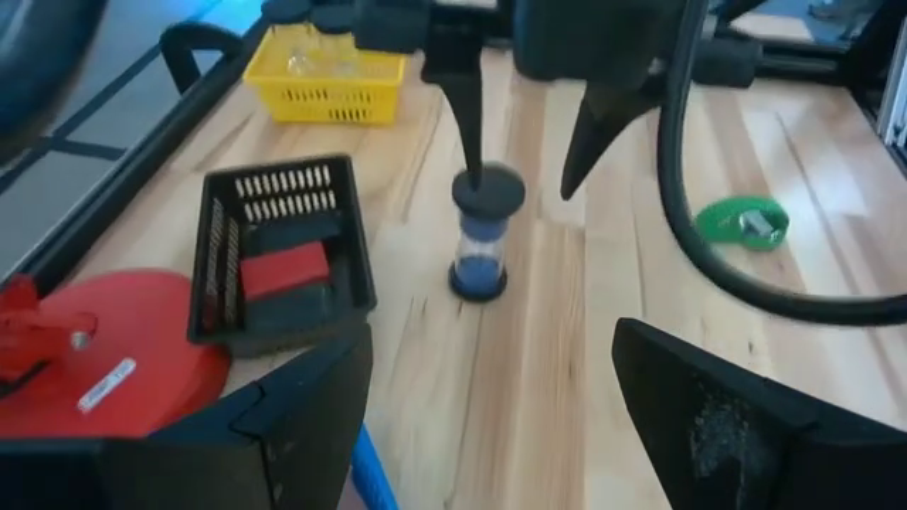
Is the fingertip distance to the black slotted tray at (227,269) shorter than 20 inches? Answer yes or no.
yes
